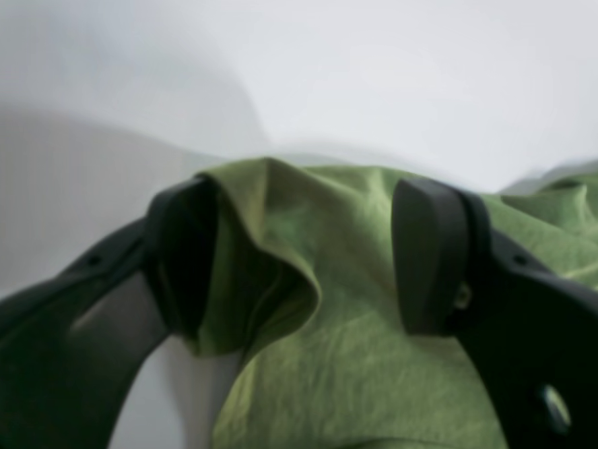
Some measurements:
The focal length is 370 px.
1. From where this photo was taken, how far away is the spot at pixel (x=347, y=326) in mm?
167
2. the depth at the spot at pixel (x=175, y=32) in mm?
140
3. The spot at pixel (x=21, y=88) nearer to the lens than the spot at pixel (x=92, y=310)? Return a boolean.
false
4. Determine whether the spot at pixel (x=390, y=34) is positioned at a distance of less than 300 millimetres from the camera. Return a boolean.
true
5. The spot at pixel (x=38, y=102): more than 80 millimetres from the lens or not? Return a boolean.
true
6. what is distance of the spot at pixel (x=149, y=192) to the camera
[mm]
138
